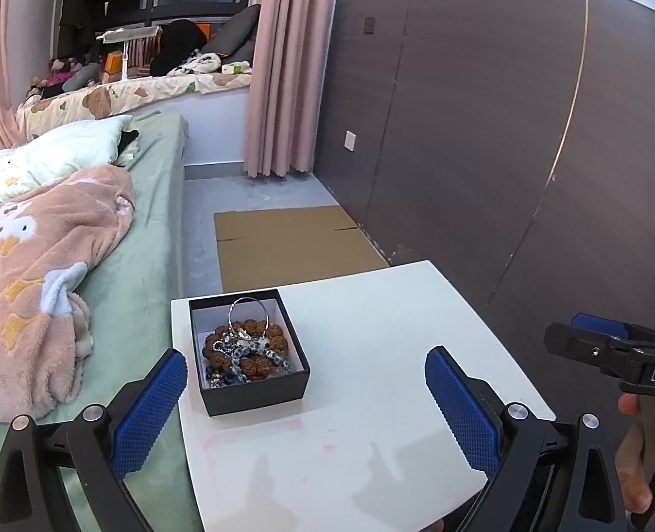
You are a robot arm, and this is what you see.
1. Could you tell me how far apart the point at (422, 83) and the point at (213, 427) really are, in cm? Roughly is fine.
My estimate is 116cm.
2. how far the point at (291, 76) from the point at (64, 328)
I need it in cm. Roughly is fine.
Close to 158cm.
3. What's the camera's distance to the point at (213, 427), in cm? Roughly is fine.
Estimated at 26cm.
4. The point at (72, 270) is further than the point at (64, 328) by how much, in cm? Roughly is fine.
By about 5cm.
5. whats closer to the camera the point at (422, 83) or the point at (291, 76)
The point at (422, 83) is in front.
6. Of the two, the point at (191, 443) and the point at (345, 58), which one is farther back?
The point at (345, 58) is farther.
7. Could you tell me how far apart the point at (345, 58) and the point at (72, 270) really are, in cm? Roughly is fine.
Somewhere around 159cm.
